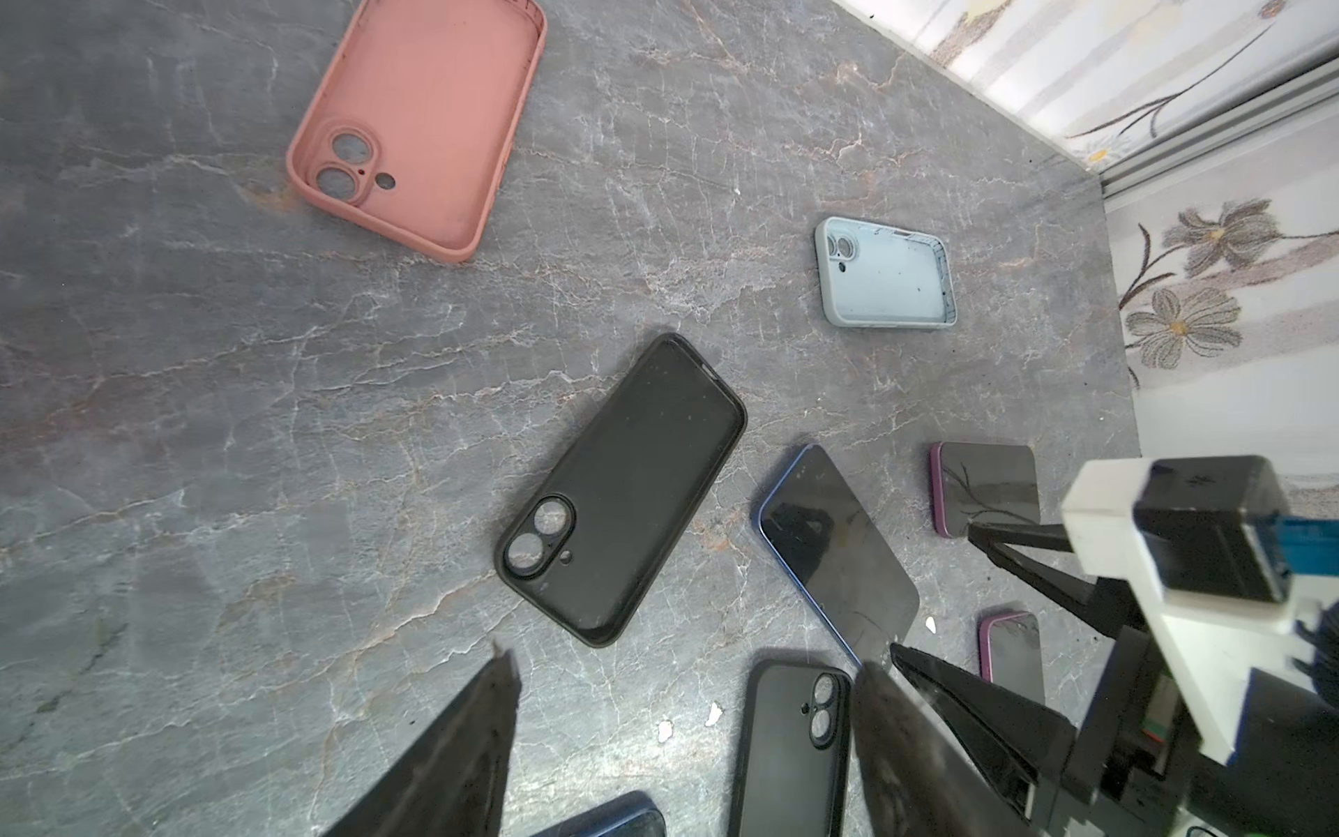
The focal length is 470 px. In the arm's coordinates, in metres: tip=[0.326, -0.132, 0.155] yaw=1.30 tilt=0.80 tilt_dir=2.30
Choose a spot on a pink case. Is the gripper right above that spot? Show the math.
Pink case: pixel (425, 85)
Spot straight below the gripper: (529, 585)
Error right in the image ≈ -0.062 m
Error up in the image ≈ 0.222 m
Image right, in the arm's axes = (cos(yaw), sin(yaw)) = (cos(1.30), sin(1.30)) = (0.267, 0.964)
Image up, in the arm's axes = (-sin(yaw), cos(yaw)) = (-0.964, 0.267)
Move = error right · image right + error up · image up = -0.062 · (0.267, 0.964) + 0.222 · (-0.964, 0.267) = (-0.231, 0.000) m
Goal = tip + move = (0.326, -0.132) + (-0.231, 0.000) = (0.095, -0.132) m
Length of the move = √((-0.231)² + 0.000²) = 0.231 m
Lined up (within 0.02 m)? 0.231 ≥ 0.02, so no
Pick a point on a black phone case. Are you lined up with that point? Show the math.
Black phone case: pixel (788, 797)
Spot straight below the gripper: (529, 585)
Error right in the image ≈ 0.151 m
Error up in the image ≈ -0.121 m
Image right, in the arm's axes = (cos(yaw), sin(yaw)) = (cos(1.30), sin(1.30)) = (0.267, 0.964)
Image up, in the arm's axes = (-sin(yaw), cos(yaw)) = (-0.964, 0.267)
Move = error right · image right + error up · image up = 0.151 · (0.267, 0.964) + (-0.121) · (-0.964, 0.267) = (0.157, 0.113) m
Goal = tip + move = (0.326, -0.132) + (0.157, 0.113) = (0.483, -0.019) m
Length of the move = √(0.157² + 0.113²) = 0.193 m
Lined up (within 0.02 m)? 0.193 ≥ 0.02, so no
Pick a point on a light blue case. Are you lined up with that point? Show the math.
Light blue case: pixel (886, 280)
Spot straight below the gripper: (529, 585)
Error right in the image ≈ 0.263 m
Error up in the image ≈ 0.197 m
Image right, in the arm's axes = (cos(yaw), sin(yaw)) = (cos(1.30), sin(1.30)) = (0.267, 0.964)
Image up, in the arm's axes = (-sin(yaw), cos(yaw)) = (-0.964, 0.267)
Move = error right · image right + error up · image up = 0.263 · (0.267, 0.964) + 0.197 · (-0.964, 0.267) = (-0.120, 0.306) m
Goal = tip + move = (0.326, -0.132) + (-0.120, 0.306) = (0.206, 0.174) m
Length of the move = √((-0.120)² + 0.306²) = 0.329 m
Lined up (within 0.02 m)? 0.329 ≥ 0.02, so no
